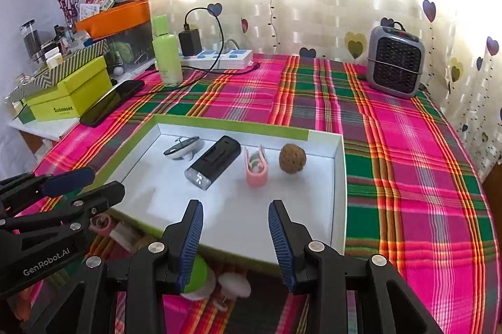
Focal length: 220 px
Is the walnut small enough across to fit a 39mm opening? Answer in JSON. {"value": true}
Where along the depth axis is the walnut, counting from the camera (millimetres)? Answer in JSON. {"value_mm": 208}
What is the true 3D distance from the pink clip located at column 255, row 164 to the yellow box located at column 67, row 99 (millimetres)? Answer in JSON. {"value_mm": 445}
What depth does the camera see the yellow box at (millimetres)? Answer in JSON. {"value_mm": 368}
